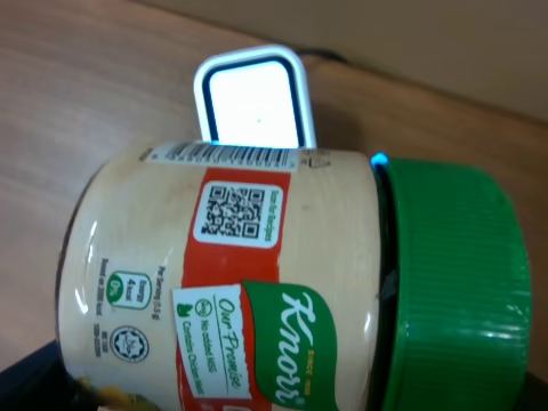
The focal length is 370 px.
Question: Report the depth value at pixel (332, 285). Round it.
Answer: ~6 centimetres

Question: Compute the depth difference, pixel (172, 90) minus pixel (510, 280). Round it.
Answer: ~33 centimetres

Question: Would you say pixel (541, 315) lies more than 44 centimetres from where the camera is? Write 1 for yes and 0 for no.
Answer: 0

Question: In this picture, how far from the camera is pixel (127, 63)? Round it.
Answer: ~40 centimetres

